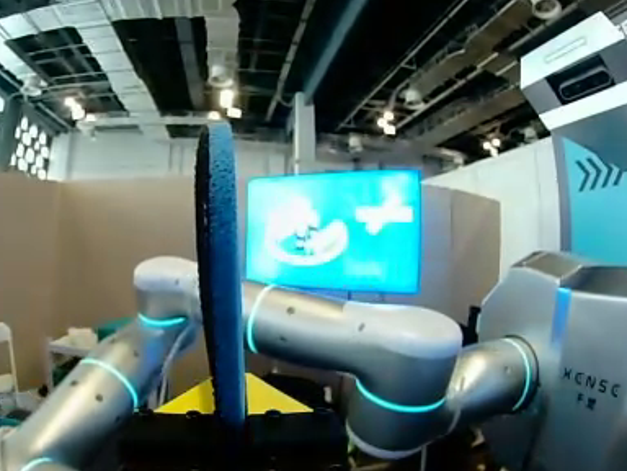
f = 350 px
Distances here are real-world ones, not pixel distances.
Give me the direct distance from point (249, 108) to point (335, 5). 362.9 cm
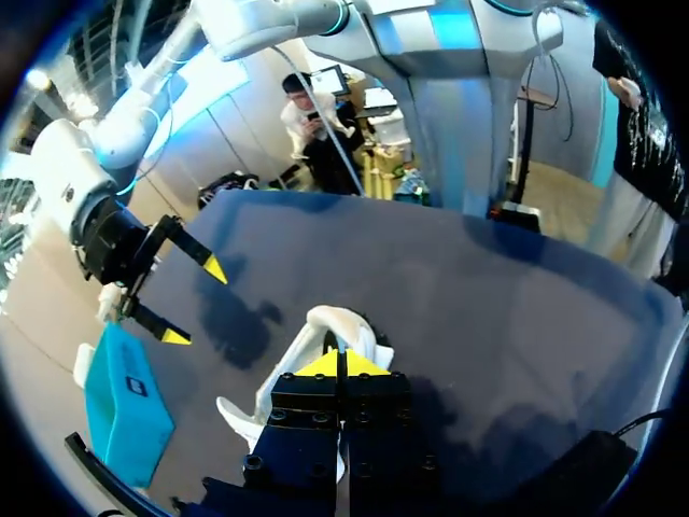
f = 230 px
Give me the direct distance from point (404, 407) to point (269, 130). 233.6 cm
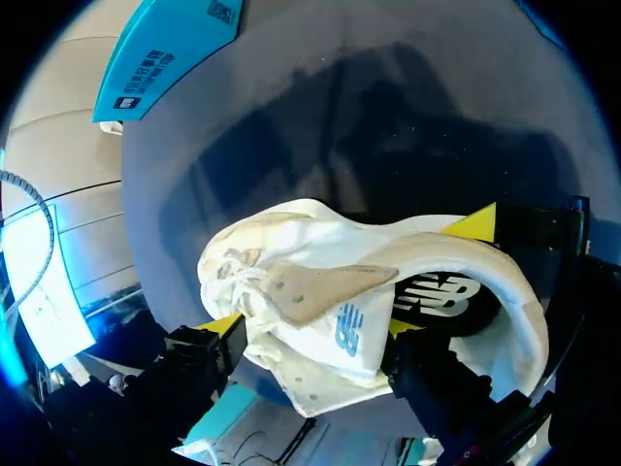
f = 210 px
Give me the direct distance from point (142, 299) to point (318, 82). 198.1 cm
